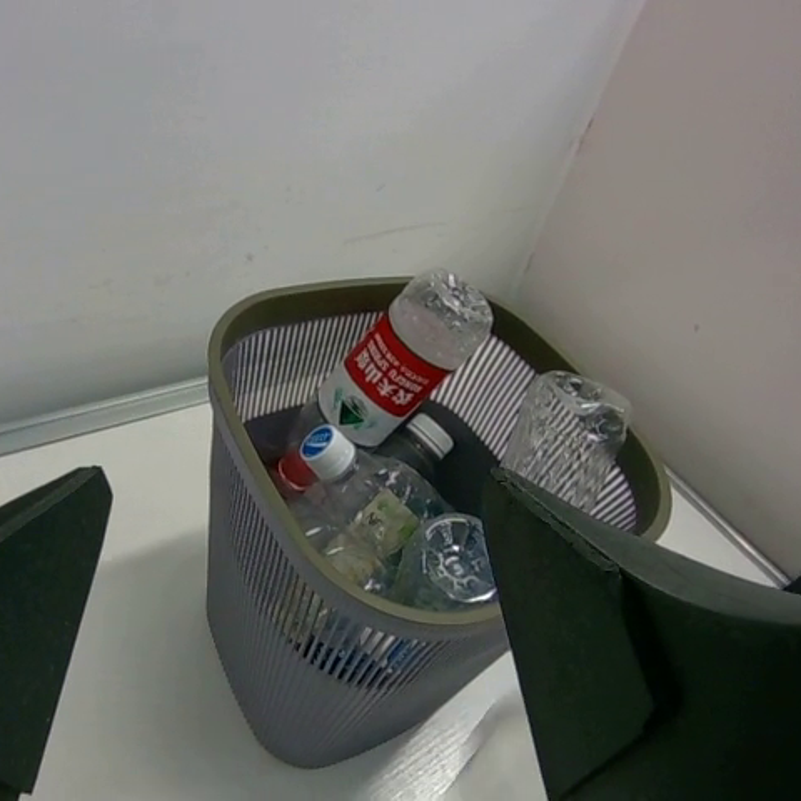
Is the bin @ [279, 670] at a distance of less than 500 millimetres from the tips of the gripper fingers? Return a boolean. True
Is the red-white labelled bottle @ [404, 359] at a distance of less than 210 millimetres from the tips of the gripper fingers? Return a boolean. False
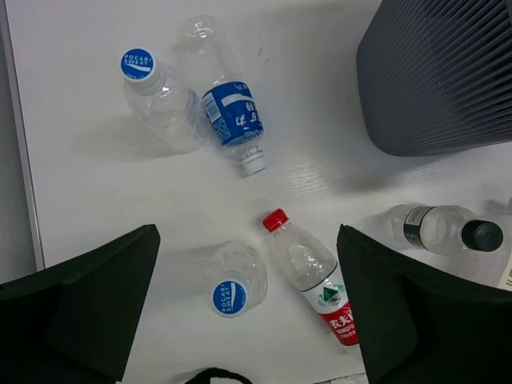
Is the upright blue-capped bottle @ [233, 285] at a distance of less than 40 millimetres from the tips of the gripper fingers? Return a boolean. False
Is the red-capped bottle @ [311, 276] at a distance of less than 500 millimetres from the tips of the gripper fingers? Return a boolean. True
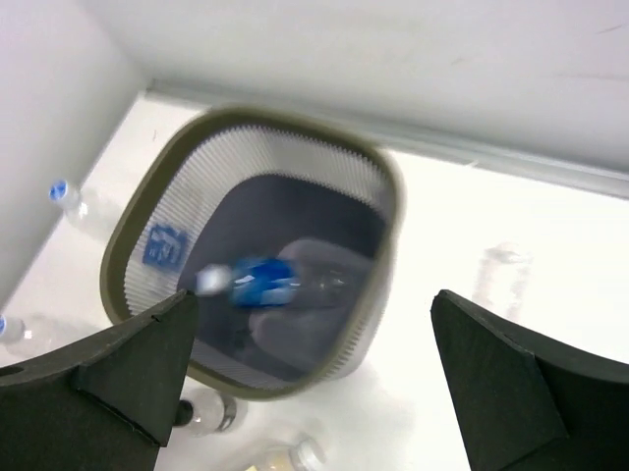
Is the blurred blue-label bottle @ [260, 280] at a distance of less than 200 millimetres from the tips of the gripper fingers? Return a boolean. False
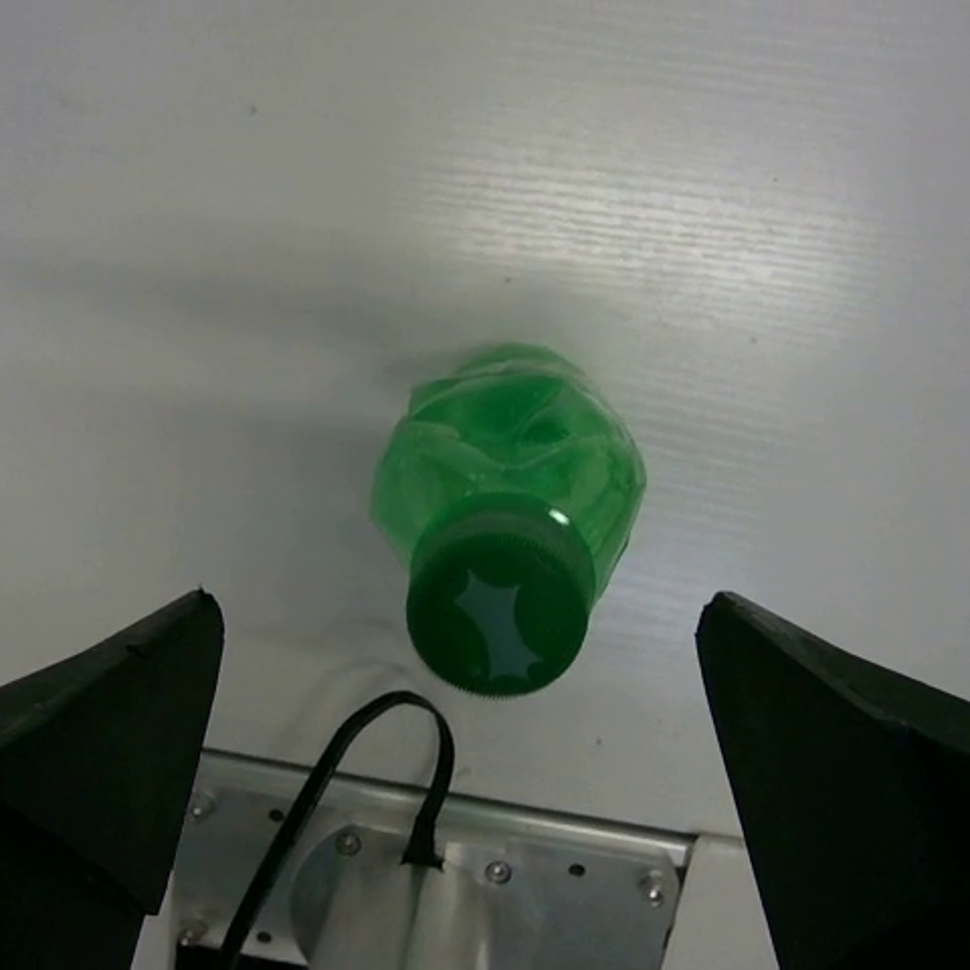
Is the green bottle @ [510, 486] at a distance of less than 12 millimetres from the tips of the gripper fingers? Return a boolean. False
